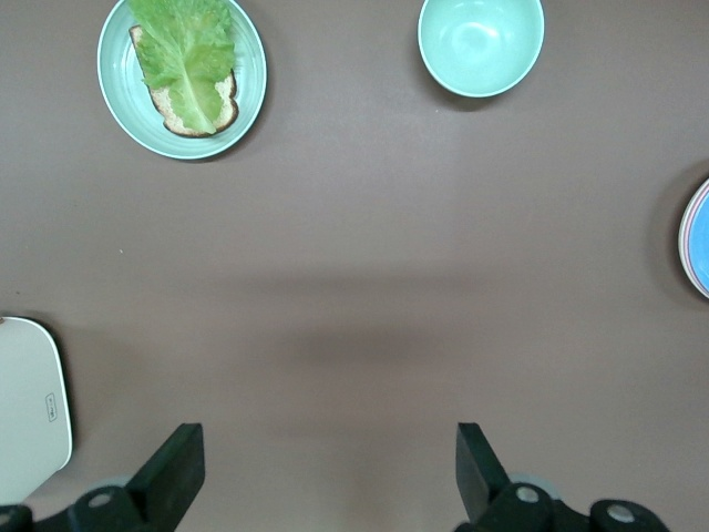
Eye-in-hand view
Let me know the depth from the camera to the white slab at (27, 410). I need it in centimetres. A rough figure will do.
53 cm

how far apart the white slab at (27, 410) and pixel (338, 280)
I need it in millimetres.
417 mm

